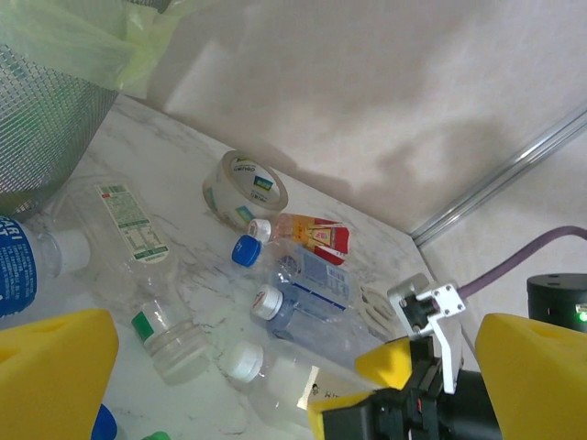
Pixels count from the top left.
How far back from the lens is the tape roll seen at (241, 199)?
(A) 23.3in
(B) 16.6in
B
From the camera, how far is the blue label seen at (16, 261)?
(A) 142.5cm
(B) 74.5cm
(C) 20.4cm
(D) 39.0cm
C
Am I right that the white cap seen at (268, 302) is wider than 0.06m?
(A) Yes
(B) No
B
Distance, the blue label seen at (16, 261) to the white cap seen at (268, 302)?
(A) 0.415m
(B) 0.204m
B
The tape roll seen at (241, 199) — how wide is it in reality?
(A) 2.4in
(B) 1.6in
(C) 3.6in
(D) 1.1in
C
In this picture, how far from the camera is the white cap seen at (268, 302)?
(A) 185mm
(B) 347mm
B
